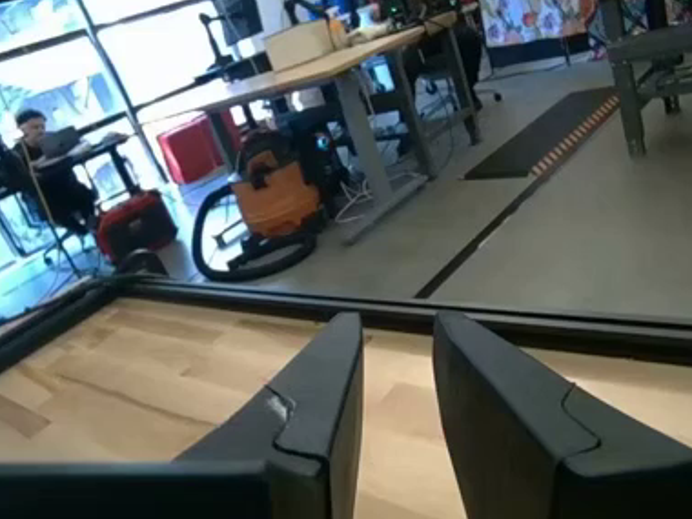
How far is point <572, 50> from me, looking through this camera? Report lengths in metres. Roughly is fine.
4.85
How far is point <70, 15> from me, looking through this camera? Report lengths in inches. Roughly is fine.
179
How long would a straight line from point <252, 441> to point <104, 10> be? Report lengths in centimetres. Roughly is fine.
534
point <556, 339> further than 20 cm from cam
yes
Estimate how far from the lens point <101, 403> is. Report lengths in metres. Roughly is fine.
0.53
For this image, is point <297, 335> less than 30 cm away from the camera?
no
